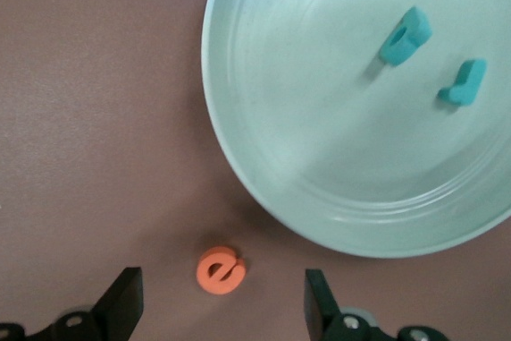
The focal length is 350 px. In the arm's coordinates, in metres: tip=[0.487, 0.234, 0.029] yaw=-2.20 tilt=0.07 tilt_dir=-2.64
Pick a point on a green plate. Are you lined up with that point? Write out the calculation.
Green plate: pixel (300, 182)
Where the gripper would land: (225, 256)
Gap right in the image ≈ 0.042 m
Gap up in the image ≈ 0.041 m
Image right, in the arm's axes = (cos(yaw), sin(yaw)) = (cos(-2.20), sin(-2.20)) = (-0.589, -0.808)
Image up, in the arm's axes = (-sin(yaw), cos(yaw)) = (0.808, -0.589)
Move = gap right × image right + gap up × image up = 0.042 × (-0.589, -0.808) + 0.041 × (0.808, -0.589) = (0.008, -0.058) m
Target = tip + move = (0.487, 0.234) + (0.008, -0.058) = (0.495, 0.176) m
Length of the move = √(0.008² + (-0.058)²) = 0.059 m
Lined up (within 0.02 m)? 0.059 ≥ 0.02, so no
